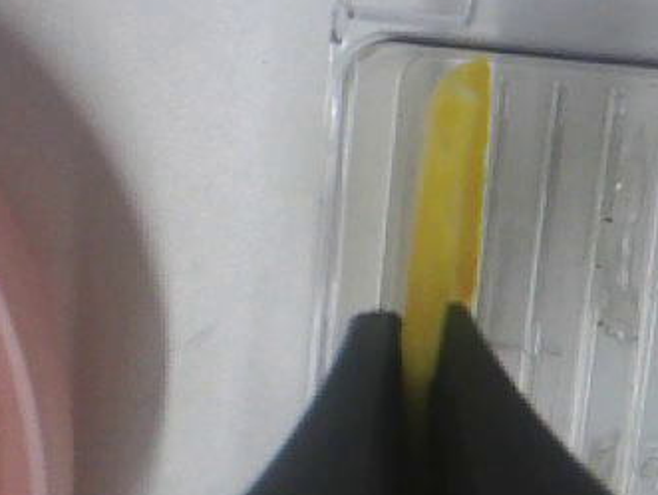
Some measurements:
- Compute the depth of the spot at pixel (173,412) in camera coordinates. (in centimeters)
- 22.2 cm
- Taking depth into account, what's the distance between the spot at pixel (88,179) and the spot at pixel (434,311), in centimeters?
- 11.5 cm
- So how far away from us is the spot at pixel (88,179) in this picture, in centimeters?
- 21.0 cm
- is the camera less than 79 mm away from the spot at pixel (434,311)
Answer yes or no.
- No
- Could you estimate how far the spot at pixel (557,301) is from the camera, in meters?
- 0.202 m
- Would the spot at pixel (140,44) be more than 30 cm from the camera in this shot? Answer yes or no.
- No
